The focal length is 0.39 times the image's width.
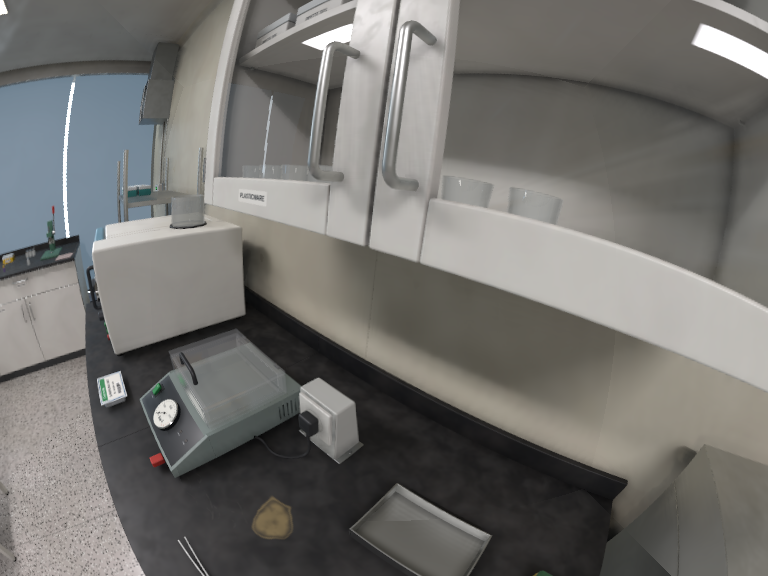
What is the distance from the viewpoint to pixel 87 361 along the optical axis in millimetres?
564

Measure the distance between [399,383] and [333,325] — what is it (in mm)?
256

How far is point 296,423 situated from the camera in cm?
59.9

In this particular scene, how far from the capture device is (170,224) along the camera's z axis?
0.808 meters

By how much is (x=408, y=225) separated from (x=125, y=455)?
2.276 ft

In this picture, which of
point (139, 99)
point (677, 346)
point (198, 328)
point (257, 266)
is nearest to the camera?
point (677, 346)

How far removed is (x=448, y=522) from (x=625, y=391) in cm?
39.6

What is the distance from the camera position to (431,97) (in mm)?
199

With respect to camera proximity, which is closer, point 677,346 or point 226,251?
point 677,346

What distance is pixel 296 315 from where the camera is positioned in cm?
93.7

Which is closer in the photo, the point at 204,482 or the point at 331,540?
the point at 331,540

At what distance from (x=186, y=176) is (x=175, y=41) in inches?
55.90

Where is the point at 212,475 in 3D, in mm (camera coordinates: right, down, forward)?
(-325, 355, 418)

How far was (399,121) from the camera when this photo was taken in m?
0.182

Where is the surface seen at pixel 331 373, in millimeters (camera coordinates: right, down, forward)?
(-146, 238, 793)

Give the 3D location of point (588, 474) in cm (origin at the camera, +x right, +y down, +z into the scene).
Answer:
(43.1, 39.3, 43.3)

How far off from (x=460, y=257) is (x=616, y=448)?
569mm

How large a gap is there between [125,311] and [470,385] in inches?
36.76

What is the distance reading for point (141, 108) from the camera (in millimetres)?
1550

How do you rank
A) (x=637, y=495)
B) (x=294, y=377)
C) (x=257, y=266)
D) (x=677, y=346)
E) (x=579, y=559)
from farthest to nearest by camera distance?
(x=257, y=266), (x=294, y=377), (x=637, y=495), (x=579, y=559), (x=677, y=346)

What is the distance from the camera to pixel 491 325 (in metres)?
0.543

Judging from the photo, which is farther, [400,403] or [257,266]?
[257,266]

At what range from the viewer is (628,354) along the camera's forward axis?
38.3 centimetres
